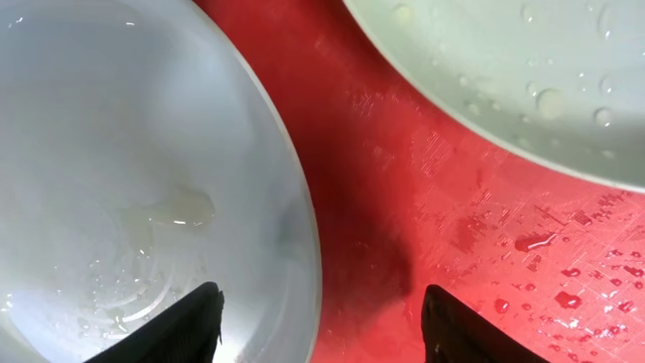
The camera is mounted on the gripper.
farther of the spot at (81, 224) and the tray seen at (403, 192) - The spot at (81, 224)
farther of the spot at (15, 96) and the mint plate seen at (524, 71) - The spot at (15, 96)
farther of the spot at (206, 345) and the spot at (94, 106) - The spot at (94, 106)
viewer distance to the spot at (400, 283) - 0.108 m
measured depth of the spot at (317, 125) - 0.102 m
est. distance the mint plate seen at (524, 71) to the tray seen at (403, 192) - 0.045 m
the spot at (89, 200) distance from lens - 0.120 m
